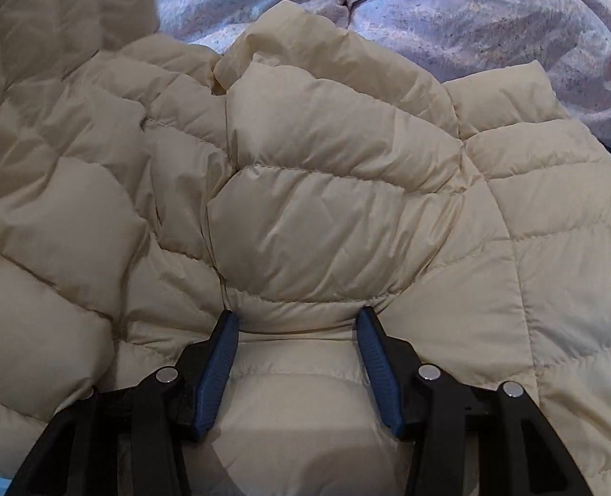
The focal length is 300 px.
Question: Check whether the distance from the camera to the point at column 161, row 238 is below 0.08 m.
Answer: no

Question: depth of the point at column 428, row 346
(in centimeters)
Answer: ~10.8 cm

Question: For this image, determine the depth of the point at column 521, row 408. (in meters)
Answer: ~0.054 m

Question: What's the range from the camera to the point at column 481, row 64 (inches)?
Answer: ~9.9 in

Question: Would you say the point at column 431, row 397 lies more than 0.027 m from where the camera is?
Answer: yes

